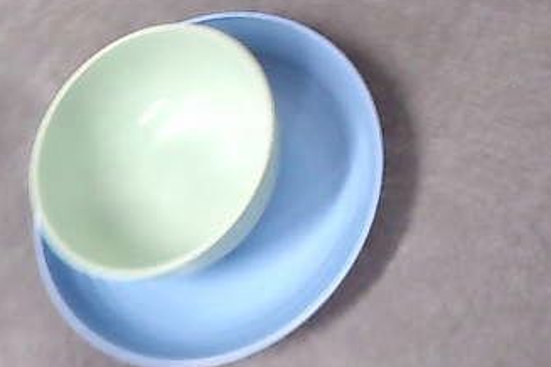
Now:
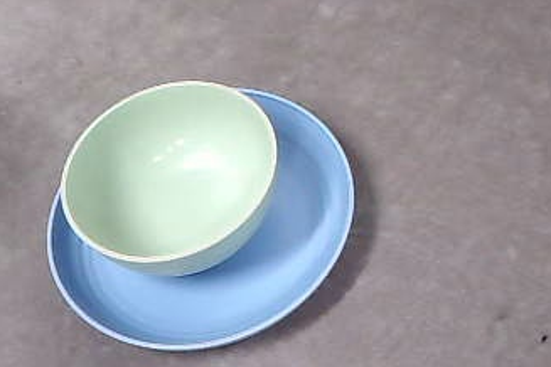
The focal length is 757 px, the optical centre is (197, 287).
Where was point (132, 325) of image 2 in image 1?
[143, 340]
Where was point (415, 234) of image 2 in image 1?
[468, 175]
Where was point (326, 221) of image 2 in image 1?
[353, 174]
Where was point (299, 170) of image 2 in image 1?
[313, 109]
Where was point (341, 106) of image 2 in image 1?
[360, 8]
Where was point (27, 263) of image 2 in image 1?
[27, 262]
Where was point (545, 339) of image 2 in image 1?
out of view
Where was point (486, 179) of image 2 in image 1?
out of view
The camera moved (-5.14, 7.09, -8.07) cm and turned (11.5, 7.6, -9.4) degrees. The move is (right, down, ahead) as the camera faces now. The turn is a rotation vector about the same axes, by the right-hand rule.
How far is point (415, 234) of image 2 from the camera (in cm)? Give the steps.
Same point in image 1: (468, 175)
Lens distortion: small
Without the rotation = (468, 175) rotated by (-11.5, -7.6, 9.4) degrees = (360, 364)
Shift in y = 364 - 234 = 130 px
Pixels from centre = 364 - 287 = 77 px
Depth = (focal length · move down - pixels from centre · move ahead) / shift = (757 · 7.09 - 77 · (-8.07)) / 130 = (5367.13 - (-621.39)) / 130 = 5988.52 / 130 = 46.1 cm
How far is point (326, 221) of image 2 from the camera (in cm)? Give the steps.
Same point in image 1: (353, 174)
Lens distortion: small
Without the rotation = (353, 174) rotated by (-11.5, -7.6, 9.4) degrees = (253, 345)
Shift in y = 345 - 221 = 124 px
Pixels from centre = 345 - 287 = 58 px
Depth = (focal length · move down - pixels from centre · move ahead) / shift = (757 · 7.09 - 58 · (-8.07)) / 124 = (5367.13 - (-468.06)) / 124 = 5835.19 / 124 = 47.1 cm
